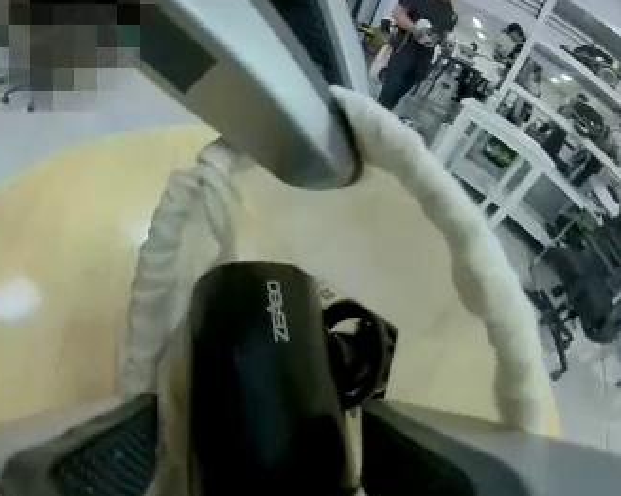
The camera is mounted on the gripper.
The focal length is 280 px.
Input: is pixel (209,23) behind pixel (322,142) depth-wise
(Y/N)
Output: N
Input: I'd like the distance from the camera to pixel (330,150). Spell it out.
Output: Nine centimetres
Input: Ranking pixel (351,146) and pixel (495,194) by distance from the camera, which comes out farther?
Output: Pixel (495,194)
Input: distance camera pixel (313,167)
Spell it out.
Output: Ten centimetres
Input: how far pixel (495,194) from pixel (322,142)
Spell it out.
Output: Two hundred eighty-seven centimetres
